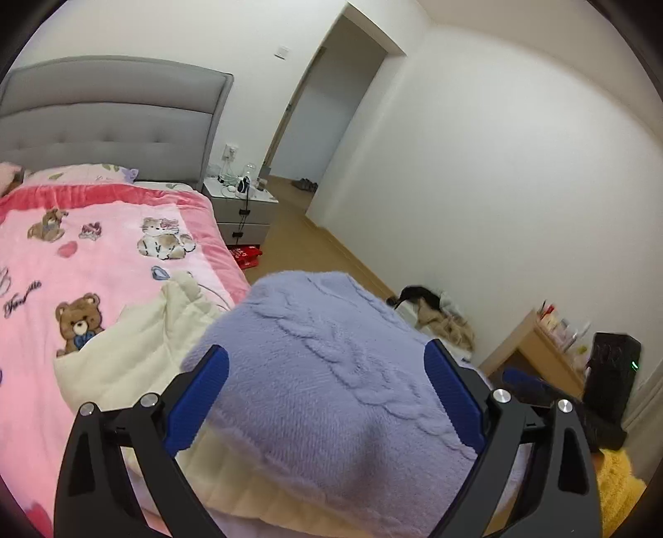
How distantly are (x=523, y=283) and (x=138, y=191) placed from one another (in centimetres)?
224.1

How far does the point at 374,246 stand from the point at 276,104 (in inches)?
56.69

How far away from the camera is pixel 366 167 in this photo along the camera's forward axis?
7.303 ft

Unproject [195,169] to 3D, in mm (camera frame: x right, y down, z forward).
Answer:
(-743, -616, 1214)

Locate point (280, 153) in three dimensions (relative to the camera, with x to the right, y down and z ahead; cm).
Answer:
(-66.1, -176.5, 328.8)

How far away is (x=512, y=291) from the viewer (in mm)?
1421

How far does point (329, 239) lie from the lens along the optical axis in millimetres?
2567

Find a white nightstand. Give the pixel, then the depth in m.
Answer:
[239, 206], 1.404 m

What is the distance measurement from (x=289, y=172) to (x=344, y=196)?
1.55 meters

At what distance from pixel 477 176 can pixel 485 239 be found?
46.8 centimetres

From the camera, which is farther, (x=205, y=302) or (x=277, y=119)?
(x=277, y=119)

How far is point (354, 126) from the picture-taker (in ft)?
7.05

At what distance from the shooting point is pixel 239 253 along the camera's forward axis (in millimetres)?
1572

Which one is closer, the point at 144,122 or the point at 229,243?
the point at 144,122

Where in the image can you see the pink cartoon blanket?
(83,257)

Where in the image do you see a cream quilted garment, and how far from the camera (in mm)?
(137,339), 202 mm

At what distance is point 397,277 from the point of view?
2.11 metres

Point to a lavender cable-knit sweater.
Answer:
[332, 373]

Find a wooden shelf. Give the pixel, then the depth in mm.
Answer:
(535,356), 1003 mm

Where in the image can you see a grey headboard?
[104, 120]

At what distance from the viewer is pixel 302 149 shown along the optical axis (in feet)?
11.24

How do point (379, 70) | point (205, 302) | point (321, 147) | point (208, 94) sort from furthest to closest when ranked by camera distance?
point (321, 147) → point (379, 70) → point (208, 94) → point (205, 302)

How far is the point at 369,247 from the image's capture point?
90.36 inches
